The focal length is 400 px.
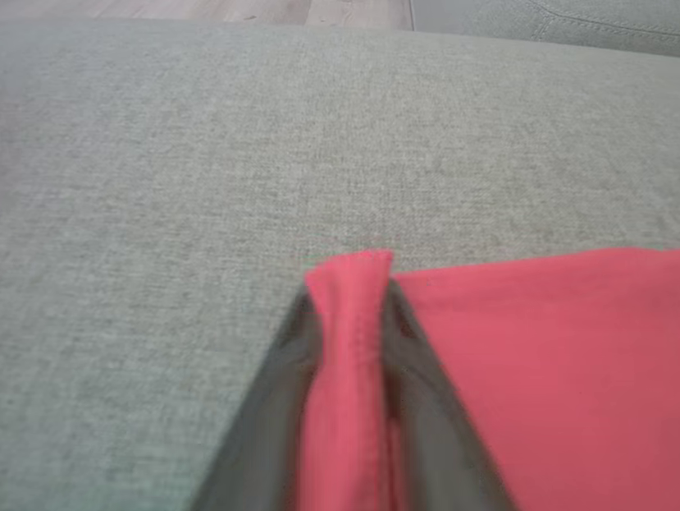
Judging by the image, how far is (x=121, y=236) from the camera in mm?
112

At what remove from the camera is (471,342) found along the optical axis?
90 mm

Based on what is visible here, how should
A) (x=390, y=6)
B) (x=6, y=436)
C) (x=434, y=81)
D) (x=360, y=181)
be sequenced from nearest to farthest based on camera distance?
(x=6, y=436)
(x=360, y=181)
(x=434, y=81)
(x=390, y=6)

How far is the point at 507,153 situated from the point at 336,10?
1184 mm

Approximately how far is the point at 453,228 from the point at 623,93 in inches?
5.06

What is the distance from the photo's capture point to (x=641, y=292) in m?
0.099

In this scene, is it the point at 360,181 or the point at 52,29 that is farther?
the point at 52,29

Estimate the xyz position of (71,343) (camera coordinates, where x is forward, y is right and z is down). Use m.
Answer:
(0.092, -0.061, 0.020)

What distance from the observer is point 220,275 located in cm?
10.4

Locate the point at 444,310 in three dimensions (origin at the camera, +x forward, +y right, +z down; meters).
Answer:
(0.096, 0.025, 0.013)

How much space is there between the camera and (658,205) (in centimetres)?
12.3

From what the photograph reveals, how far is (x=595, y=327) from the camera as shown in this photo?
9.3 cm

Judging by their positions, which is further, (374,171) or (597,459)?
(374,171)

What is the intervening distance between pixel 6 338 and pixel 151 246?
0.126ft

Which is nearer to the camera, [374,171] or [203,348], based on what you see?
[203,348]

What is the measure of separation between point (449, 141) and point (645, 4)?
15.24 inches

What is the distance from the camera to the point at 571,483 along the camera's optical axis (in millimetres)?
72

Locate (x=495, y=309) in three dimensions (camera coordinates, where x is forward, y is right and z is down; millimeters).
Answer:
(97, 38, 13)

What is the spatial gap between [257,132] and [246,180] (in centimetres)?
2.6

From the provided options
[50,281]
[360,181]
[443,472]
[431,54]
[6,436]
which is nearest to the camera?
[443,472]

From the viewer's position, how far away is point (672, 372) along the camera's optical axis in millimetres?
85

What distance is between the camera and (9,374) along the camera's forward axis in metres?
0.088
